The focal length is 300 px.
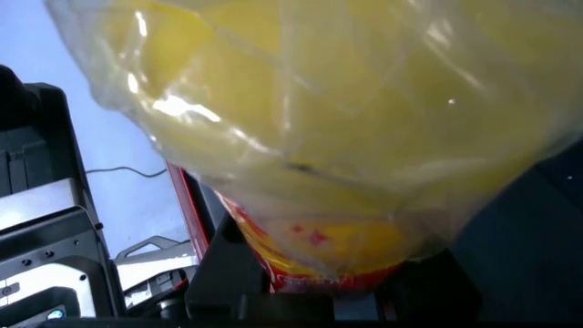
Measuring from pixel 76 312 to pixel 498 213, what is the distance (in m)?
0.47

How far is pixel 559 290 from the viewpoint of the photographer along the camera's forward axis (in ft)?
0.79

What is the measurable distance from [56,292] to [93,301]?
0.162 ft

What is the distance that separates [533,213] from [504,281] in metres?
0.07

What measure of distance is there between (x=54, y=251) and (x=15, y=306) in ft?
0.23

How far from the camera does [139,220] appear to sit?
1219 mm

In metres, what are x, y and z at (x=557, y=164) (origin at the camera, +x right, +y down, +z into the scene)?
(0.240, 0.001, 0.264)

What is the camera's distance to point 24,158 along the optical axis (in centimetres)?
44.1

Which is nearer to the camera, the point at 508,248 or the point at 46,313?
the point at 508,248

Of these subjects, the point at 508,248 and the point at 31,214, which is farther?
the point at 31,214

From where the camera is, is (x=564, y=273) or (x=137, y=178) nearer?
(x=564, y=273)

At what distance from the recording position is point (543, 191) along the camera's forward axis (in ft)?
0.89

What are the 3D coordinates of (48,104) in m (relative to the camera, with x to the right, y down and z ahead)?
(-0.400, -0.098, 0.486)

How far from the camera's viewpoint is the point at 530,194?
273 mm

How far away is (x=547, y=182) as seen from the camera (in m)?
0.28

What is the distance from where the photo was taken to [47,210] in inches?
15.95

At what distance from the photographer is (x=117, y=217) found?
122.5cm
